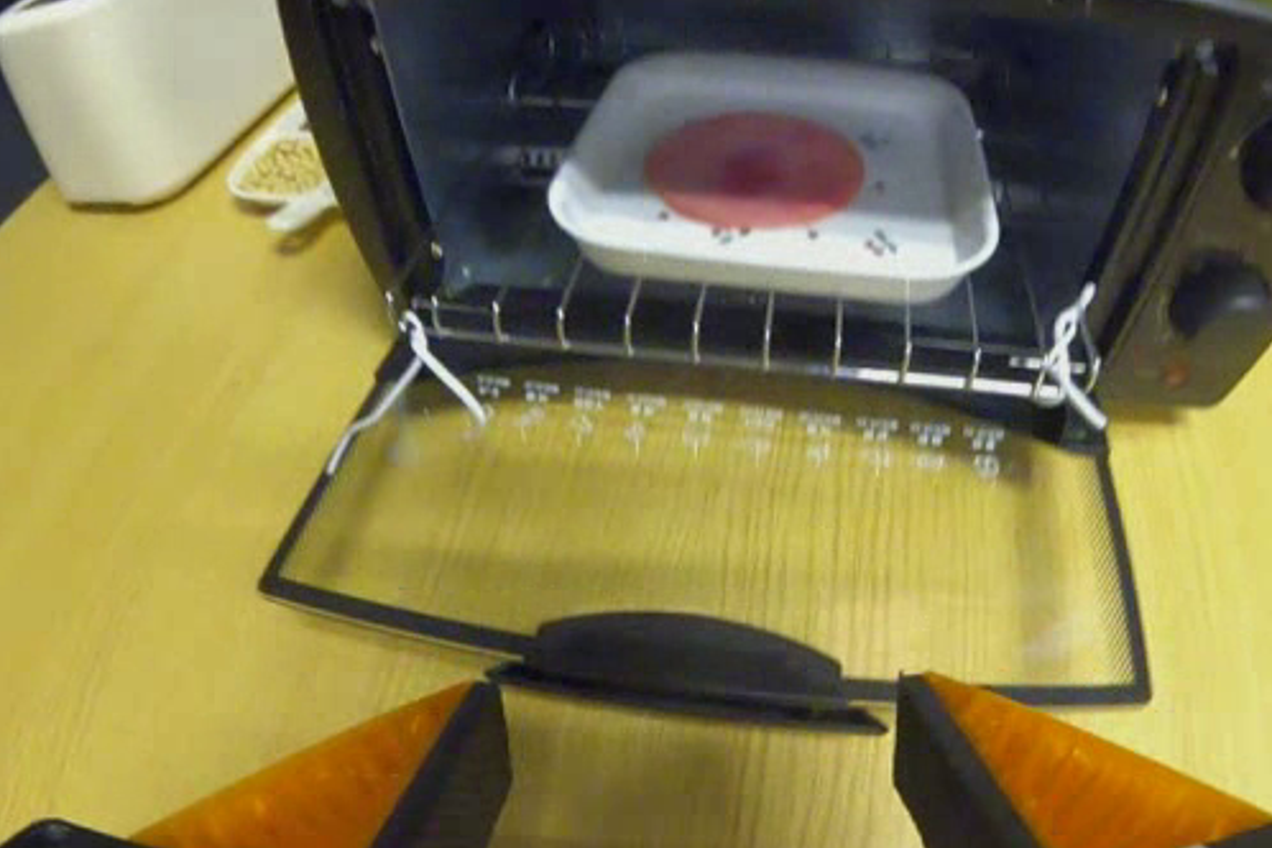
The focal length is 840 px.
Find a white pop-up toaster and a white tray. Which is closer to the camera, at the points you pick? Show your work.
White pop-up toaster: at (141, 49), depth: about 34.1 cm
White tray: at (609, 200), depth: about 26.5 cm
Comparison: 26.5 < 34.1
Closer to the camera: white tray
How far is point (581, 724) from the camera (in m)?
0.232
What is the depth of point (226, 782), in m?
0.205
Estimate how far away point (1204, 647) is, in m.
0.245
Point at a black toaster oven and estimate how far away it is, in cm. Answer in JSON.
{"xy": [839, 146], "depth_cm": 28.6}
